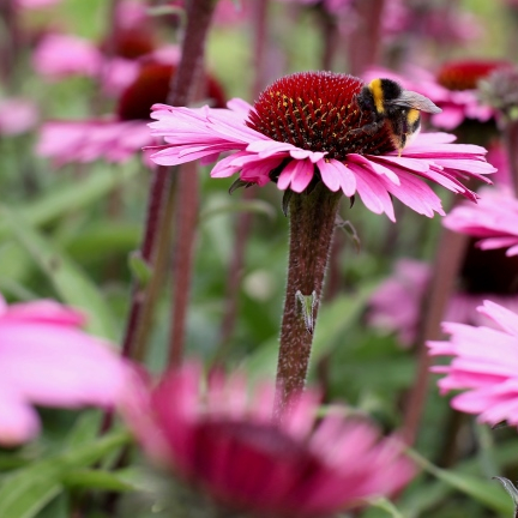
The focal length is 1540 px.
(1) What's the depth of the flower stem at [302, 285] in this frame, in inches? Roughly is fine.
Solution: Roughly 16 in.
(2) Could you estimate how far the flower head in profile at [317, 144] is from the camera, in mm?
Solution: Roughly 405 mm.
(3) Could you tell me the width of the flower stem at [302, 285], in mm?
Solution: Roughly 9 mm.
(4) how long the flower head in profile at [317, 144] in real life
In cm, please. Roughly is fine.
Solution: Roughly 9 cm.
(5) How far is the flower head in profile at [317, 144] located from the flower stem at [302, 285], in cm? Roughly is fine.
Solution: Roughly 4 cm.
